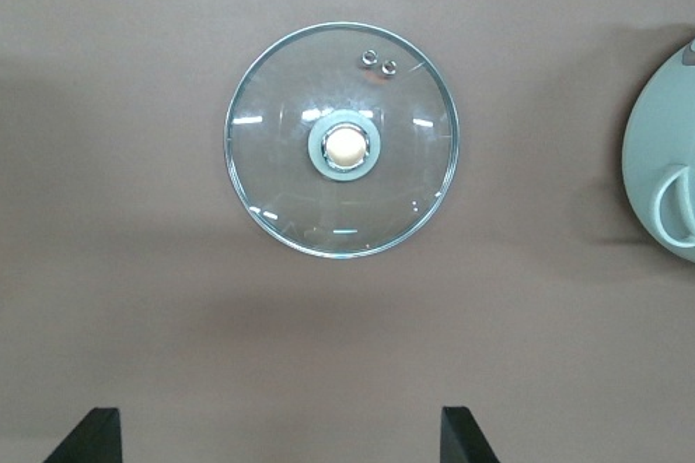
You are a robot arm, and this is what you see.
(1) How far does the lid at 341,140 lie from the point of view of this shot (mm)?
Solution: approx. 507 mm
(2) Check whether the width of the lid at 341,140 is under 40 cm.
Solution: yes
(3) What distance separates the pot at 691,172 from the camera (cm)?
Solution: approx. 44.9 cm
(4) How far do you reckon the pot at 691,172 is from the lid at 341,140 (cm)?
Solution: approx. 29.8 cm
